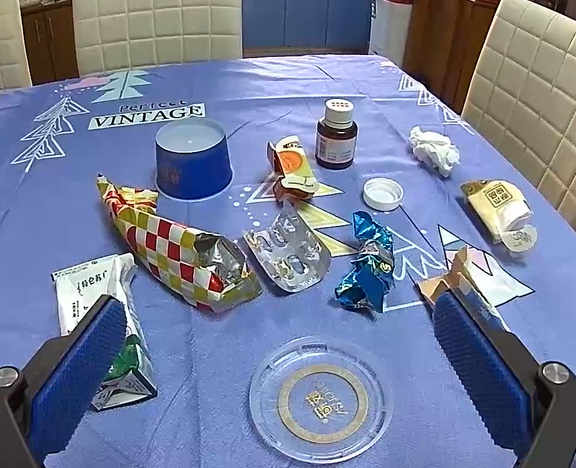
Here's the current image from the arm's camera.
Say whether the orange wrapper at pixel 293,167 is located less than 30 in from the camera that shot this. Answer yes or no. yes
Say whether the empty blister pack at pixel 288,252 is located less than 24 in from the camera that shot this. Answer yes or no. yes
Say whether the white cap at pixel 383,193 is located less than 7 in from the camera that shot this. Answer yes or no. no
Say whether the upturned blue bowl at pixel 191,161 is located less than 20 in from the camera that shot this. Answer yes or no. yes
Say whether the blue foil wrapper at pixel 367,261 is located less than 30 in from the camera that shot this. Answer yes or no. yes
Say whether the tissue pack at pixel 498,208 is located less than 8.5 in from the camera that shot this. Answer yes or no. no
